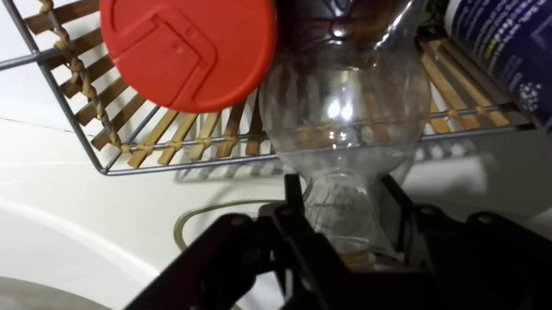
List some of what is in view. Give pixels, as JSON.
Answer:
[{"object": "brown liquid", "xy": [331, 12]}]

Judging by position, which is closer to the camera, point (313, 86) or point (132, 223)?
point (313, 86)

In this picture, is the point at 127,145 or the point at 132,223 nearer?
the point at 127,145

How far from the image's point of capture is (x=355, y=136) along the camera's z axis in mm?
160

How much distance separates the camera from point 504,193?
34.4cm

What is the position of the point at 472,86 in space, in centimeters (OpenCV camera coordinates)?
(12.4, -4.3, 20.9)

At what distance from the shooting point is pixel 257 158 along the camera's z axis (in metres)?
0.21

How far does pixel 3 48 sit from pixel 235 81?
0.772 ft

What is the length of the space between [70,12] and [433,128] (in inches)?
8.46

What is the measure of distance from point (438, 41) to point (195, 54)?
0.18 m

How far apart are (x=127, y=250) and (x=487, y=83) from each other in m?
0.29

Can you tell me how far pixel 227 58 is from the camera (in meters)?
0.13

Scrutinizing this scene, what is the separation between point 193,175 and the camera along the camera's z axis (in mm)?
304

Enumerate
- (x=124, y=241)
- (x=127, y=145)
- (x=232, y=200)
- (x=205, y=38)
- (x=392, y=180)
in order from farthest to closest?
(x=232, y=200) > (x=124, y=241) > (x=127, y=145) > (x=392, y=180) > (x=205, y=38)

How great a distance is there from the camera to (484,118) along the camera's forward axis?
198 mm

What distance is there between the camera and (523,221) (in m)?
0.36

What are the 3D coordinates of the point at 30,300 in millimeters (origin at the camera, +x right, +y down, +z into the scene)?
(-409, 242, 561)

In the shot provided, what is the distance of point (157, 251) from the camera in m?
0.28
